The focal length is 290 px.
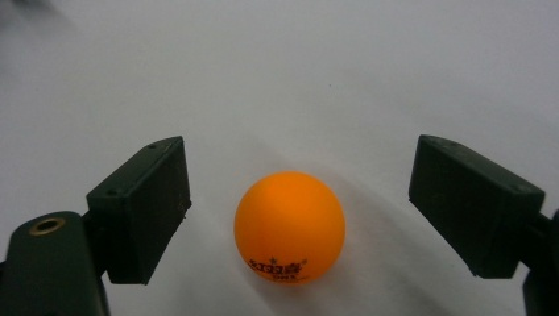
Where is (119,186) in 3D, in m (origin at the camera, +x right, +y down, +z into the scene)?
(-0.038, 0.007, 0.069)

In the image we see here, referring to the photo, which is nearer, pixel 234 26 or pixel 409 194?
pixel 409 194

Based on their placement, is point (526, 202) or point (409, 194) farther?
point (409, 194)

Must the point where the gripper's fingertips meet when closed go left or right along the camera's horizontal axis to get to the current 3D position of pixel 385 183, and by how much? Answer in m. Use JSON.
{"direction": "right", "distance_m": 0.038}

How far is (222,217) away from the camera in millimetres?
130

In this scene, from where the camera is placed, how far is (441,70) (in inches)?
5.89

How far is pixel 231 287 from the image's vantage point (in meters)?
0.115

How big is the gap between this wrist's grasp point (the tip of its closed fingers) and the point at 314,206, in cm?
2.2

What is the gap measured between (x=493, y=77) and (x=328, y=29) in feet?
0.309

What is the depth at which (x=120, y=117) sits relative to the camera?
174 mm

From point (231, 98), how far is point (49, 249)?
4.83 inches

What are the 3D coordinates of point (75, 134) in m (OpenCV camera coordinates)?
(-0.125, -0.014, 0.174)

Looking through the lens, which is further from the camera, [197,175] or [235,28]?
[235,28]

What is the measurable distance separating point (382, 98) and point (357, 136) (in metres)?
0.027

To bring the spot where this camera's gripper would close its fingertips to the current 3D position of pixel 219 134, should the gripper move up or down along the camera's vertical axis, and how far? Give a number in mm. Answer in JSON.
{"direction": "up", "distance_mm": 19}

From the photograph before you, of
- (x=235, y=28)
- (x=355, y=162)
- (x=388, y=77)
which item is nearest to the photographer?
(x=355, y=162)

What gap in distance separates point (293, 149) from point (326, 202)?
51mm

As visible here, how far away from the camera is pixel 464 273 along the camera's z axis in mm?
104

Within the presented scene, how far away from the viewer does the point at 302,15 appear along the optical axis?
0.192 meters

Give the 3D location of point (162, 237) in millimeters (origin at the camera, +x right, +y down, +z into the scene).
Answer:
(-33, 22, 80)

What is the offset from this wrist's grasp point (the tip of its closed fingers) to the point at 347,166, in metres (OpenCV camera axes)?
(0.023, -0.002, 0.020)

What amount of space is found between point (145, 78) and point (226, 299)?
5.86 inches

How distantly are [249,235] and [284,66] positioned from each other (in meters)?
0.113

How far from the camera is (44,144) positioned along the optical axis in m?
0.176

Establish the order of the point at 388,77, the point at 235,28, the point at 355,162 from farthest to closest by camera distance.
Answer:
the point at 235,28, the point at 388,77, the point at 355,162

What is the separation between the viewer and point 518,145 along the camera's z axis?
0.123 m

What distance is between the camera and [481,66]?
146 millimetres
